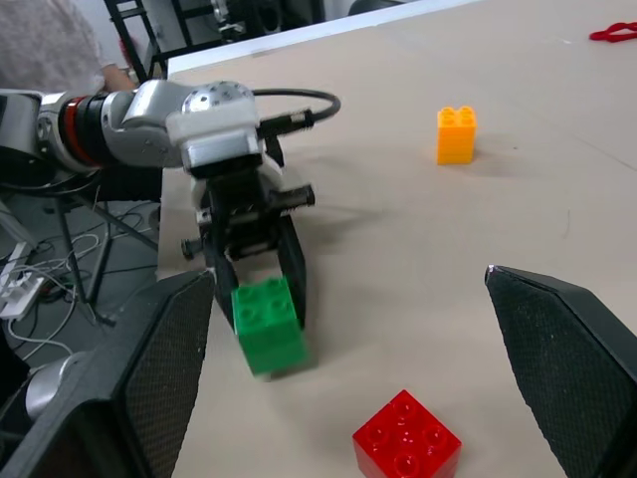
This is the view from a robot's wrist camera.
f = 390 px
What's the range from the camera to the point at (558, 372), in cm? 7.2 cm
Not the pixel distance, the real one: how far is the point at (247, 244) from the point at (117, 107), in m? 0.153 m
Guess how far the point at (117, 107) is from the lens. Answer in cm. 30.0 cm
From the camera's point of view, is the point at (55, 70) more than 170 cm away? No
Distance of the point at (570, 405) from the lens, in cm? 6.9 cm
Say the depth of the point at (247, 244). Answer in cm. 26.8 cm
